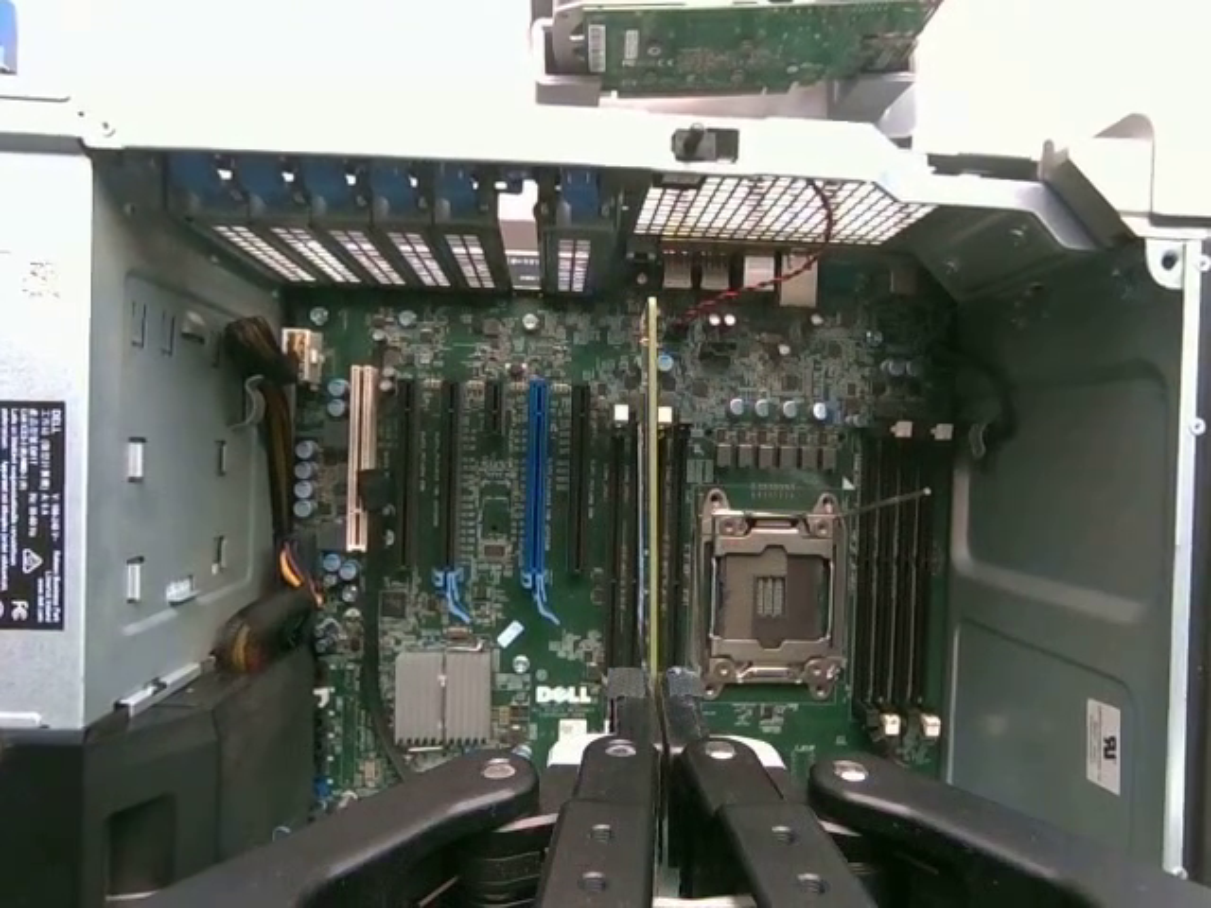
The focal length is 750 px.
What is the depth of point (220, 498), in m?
0.297
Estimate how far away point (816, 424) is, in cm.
37.0
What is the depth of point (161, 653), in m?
0.251
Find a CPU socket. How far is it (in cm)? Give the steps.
Pixel: (771, 566)
Endpoints: (767, 684), (773, 513)
Apparent size = √((773 - 767)² + (684 - 513)²) = 171 px
Actual size ≈ 8.4 cm
Distance from the camera = focal length × actual size / apparent size = 750 × 8.4 / 171 = 36.8 cm
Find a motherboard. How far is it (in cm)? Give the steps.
Pixel: (481, 453)
Endpoints: (315, 548), (946, 508)
Apparent size = √((946 - 315)² + (548 - 508)²) = 632 px
Actual size ≈ 31.1 cm
Distance from the camera = focal length × actual size / apparent size = 750 × 31.1 / 632 = 36.9 cm
